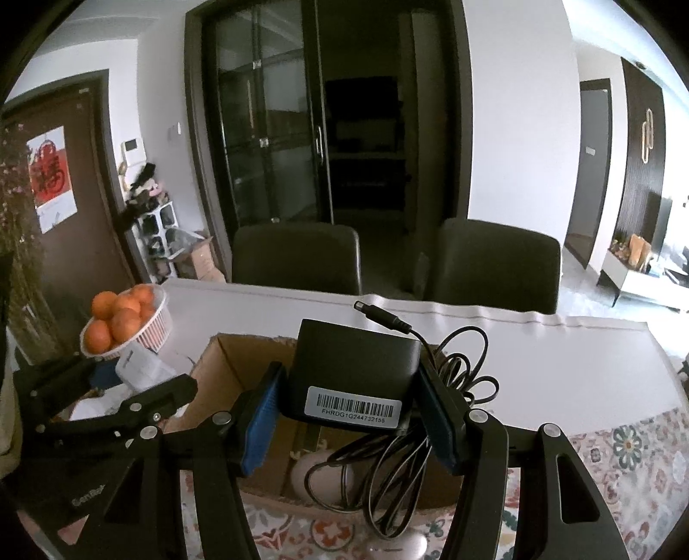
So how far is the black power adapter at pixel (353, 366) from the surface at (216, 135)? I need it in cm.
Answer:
They're about 176.5 cm apart.
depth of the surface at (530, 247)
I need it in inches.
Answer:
I'd say 22.6 in.
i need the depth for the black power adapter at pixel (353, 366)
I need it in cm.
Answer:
Approximately 10.0 cm.
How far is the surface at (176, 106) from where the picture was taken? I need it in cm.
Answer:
Roughly 108.3 cm from the viewpoint.
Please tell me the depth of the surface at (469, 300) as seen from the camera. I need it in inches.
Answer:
Its depth is about 25.8 in.
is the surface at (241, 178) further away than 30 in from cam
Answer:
yes
